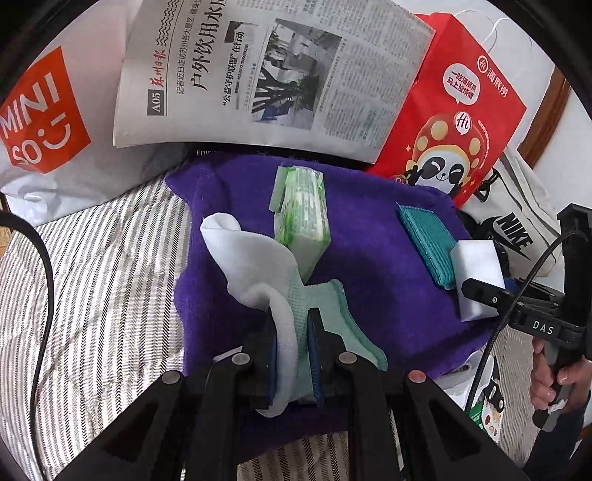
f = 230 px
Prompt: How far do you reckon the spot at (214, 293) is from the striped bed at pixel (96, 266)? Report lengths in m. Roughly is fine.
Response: roughly 0.11 m

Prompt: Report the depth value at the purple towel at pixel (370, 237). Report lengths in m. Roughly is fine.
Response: roughly 0.22 m

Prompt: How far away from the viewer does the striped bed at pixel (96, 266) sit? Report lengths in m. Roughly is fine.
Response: roughly 0.13 m

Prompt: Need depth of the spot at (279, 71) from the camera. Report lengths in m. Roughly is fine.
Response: roughly 0.15 m

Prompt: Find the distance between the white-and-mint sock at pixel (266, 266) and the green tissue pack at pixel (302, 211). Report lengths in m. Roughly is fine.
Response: roughly 0.04 m

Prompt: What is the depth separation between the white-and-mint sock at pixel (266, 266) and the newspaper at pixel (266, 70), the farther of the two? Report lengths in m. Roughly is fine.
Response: roughly 0.03 m

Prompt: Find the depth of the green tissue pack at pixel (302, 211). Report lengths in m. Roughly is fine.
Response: roughly 0.13 m

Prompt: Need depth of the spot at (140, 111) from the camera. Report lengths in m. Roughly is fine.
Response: roughly 0.09 m

